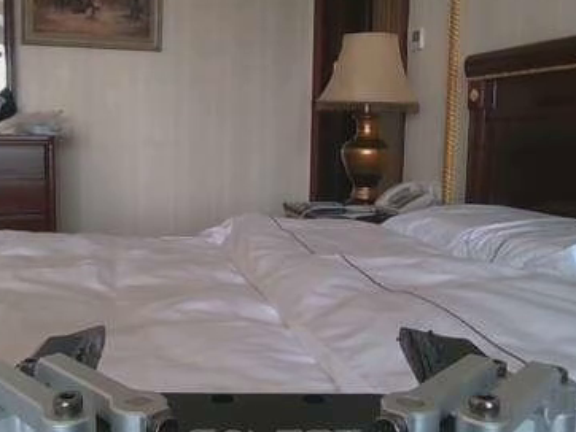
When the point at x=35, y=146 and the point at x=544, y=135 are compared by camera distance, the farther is the point at x=35, y=146.
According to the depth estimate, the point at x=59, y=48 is 11.5 ft from the camera.
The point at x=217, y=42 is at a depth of 12.4 ft.
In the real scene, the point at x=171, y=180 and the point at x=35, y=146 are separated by 3.1 ft, point to point.
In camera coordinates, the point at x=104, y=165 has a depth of 12.1 ft.
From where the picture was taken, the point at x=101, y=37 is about 11.7 ft away.
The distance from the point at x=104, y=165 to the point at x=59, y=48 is 2.4 ft.
